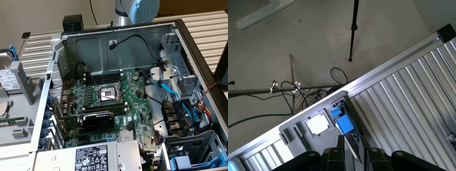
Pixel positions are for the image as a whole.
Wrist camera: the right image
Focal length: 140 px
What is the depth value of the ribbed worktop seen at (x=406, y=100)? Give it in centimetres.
37.6 cm
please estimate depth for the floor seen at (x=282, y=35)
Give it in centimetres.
125.1 cm
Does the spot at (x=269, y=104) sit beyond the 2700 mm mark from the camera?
nope
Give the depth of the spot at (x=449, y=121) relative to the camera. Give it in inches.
14.6 in
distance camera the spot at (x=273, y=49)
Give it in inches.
49.3 in
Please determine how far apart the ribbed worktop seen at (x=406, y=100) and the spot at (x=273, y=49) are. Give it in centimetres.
124.1 cm
